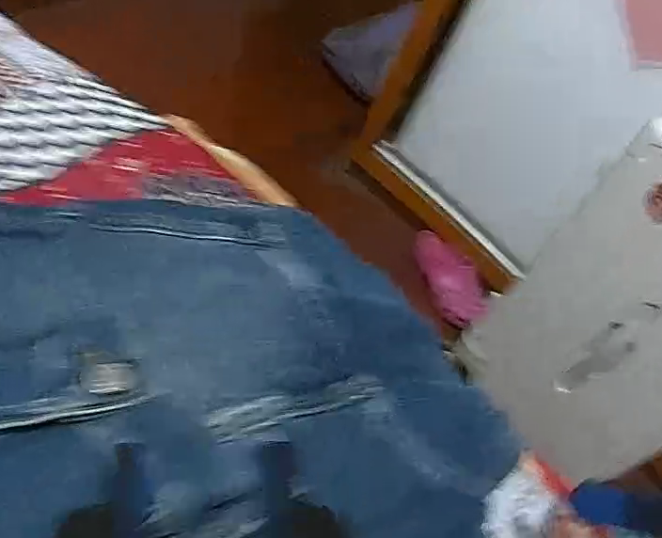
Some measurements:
Tell me how far into the scene the spot at pixel <345, 195> sits, measured from the camera. (in millimeters)
Answer:
Somewhere near 1327 mm.
how far away is the spot at pixel <539, 172> from the camera in this shot
(in millimeters)
Answer:
It's 1112 mm away.
The spot at pixel <32, 197> — depth, in millimeters?
Answer:
About 327 mm.
What's the depth to the spot at pixel <556, 410>, in millimeters?
Answer:
Its depth is about 909 mm.
